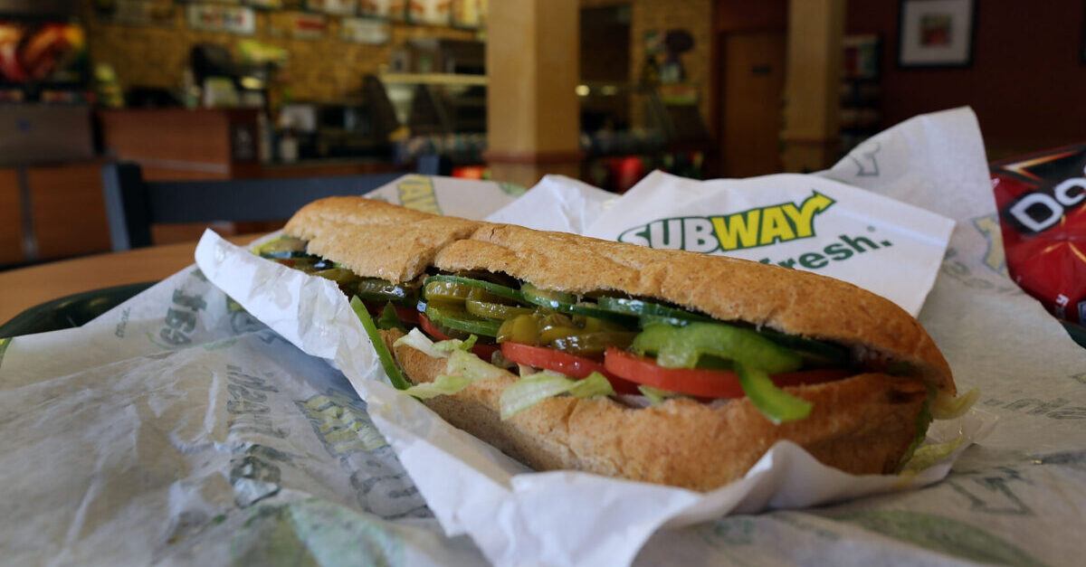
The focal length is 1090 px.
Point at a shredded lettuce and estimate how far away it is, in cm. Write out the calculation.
Location: (549, 389)
Edges: (499, 400), (608, 382)
Size in pixels = sqrt((608 - 499)^2 + (400 - 382)^2) = 110 px
True size ≈ 3.8 cm
Distance from the camera = focal length * true size / size in pixels = 1090 * 3.8 / 110 = 37.7 cm
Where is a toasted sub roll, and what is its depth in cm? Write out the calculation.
Location: (675, 279)
Edges: (284, 231), (919, 415)
Size in pixels = sqrt((919 - 284)^2 + (415 - 231)^2) = 661 px
True size ≈ 22.0 cm
Distance from the camera = focal length * true size / size in pixels = 1090 * 22.0 / 661 = 36.3 cm
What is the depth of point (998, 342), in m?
0.48
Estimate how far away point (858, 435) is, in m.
0.35
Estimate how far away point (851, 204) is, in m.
0.56
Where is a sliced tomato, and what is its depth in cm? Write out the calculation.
Location: (701, 377)
Edges: (604, 366), (847, 374)
Size in pixels = sqrt((847 - 604)^2 + (374 - 366)^2) = 243 px
True size ≈ 7.8 cm
Distance from the camera = focal length * true size / size in pixels = 1090 * 7.8 / 243 = 35.0 cm
